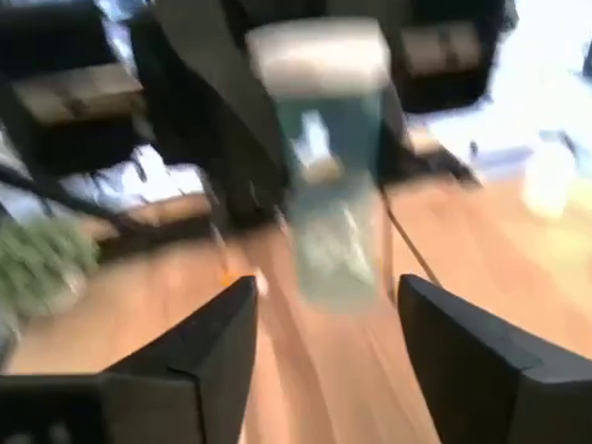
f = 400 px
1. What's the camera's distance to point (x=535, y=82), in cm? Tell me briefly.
Roughly 279.7 cm.
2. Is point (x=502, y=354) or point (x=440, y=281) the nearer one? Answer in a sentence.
Point (x=502, y=354) is nearer the lens.
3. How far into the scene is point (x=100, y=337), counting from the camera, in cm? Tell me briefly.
Approximately 54.5 cm.
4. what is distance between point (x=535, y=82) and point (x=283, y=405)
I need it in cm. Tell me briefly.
Close to 315.9 cm.
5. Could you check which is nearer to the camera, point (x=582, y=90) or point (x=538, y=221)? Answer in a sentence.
That would be point (x=538, y=221).
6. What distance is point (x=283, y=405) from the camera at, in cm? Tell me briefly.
Around 42.7 cm.
